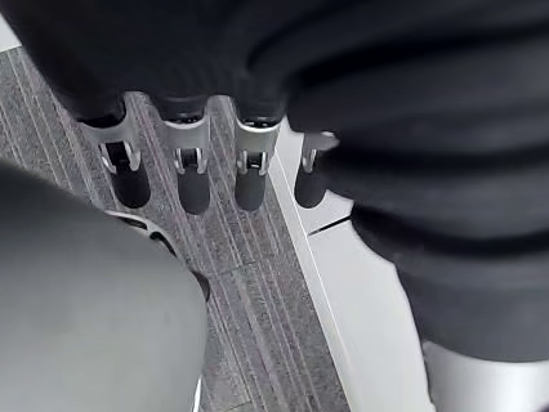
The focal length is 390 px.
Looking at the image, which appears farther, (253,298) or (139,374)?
(253,298)

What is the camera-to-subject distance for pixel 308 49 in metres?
0.061

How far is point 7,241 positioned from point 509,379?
10.7cm

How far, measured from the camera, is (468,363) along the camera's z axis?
0.073 m

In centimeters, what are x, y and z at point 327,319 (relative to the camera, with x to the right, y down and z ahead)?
(9.4, 19.8, 66.2)

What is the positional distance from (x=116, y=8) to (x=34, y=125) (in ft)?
2.277

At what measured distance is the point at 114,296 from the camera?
3.93 inches

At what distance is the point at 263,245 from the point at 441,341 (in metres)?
0.597

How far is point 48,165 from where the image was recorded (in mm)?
648

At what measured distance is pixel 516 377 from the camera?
7.1 cm

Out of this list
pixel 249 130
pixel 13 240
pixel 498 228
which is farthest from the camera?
pixel 249 130

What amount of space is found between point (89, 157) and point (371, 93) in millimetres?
684

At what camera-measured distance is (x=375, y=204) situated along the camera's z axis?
6.9 centimetres

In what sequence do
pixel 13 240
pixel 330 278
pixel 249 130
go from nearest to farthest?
pixel 13 240, pixel 249 130, pixel 330 278

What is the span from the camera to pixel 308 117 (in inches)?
2.74

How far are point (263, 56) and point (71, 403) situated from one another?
7.9 cm

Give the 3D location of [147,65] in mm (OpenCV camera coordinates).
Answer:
(-26, -29, 84)

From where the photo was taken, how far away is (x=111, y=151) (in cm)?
14.9

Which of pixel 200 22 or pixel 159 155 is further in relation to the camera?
pixel 159 155

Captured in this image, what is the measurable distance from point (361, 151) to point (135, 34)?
4.7 cm

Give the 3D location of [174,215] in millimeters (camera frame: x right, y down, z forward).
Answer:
(-168, 17, 659)

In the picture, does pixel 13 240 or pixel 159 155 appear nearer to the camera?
pixel 13 240

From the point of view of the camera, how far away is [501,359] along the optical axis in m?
0.070
